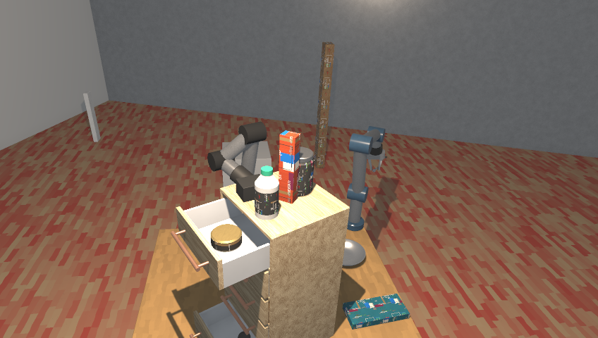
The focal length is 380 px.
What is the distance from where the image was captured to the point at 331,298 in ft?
3.94

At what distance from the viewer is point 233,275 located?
3.016 feet

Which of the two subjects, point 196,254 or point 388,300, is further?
point 388,300

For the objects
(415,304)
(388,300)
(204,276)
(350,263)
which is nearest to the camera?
(388,300)

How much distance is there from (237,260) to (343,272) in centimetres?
78.1

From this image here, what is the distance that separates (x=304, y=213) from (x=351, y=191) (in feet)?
2.50

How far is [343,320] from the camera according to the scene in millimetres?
1367

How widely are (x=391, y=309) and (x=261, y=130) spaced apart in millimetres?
794

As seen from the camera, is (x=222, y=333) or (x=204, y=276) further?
(x=204, y=276)

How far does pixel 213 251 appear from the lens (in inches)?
35.24

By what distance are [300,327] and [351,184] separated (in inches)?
30.76

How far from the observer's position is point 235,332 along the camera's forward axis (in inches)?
50.65

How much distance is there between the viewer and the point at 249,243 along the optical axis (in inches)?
41.81

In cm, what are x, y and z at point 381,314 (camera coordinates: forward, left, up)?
(136.4, -29.3, -51.9)

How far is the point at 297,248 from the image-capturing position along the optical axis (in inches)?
39.39

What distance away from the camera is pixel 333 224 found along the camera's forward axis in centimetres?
105.2

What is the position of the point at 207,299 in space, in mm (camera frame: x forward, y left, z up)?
(1422, 339, -486)
